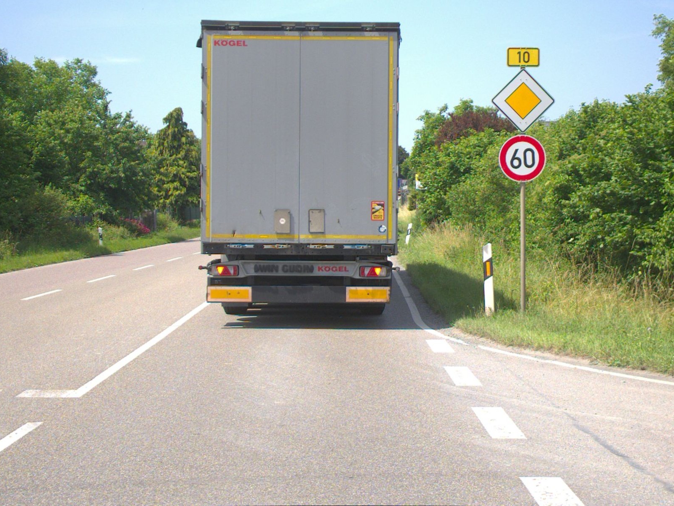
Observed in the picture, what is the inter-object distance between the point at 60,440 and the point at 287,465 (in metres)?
1.80

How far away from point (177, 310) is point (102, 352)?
251 inches

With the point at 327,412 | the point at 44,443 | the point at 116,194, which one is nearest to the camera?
the point at 44,443

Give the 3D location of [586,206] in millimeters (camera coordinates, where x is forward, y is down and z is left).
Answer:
(27430, -881, -4750)

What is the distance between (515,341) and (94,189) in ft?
173

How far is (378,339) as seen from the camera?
58.1ft

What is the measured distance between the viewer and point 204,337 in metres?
17.5

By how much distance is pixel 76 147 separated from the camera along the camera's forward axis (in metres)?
67.9

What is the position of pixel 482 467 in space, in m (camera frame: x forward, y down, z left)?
(8.82, 1.30, -0.89)

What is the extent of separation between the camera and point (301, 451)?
9325 mm

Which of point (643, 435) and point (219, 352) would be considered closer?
point (643, 435)

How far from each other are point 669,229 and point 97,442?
17.4 meters

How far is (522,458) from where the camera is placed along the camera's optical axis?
909 cm

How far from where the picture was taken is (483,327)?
17803mm

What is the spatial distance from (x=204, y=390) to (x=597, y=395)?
11.0ft

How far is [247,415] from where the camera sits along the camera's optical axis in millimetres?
10953

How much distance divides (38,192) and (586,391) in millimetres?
38407

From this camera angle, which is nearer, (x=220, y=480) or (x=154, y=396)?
(x=220, y=480)

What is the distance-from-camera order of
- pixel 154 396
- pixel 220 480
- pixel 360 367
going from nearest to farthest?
pixel 220 480 < pixel 154 396 < pixel 360 367

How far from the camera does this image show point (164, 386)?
499 inches

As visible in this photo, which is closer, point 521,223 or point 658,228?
point 658,228

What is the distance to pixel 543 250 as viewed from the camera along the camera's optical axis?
113 feet

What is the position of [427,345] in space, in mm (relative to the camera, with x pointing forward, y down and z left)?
(17758, 1125, -1115)
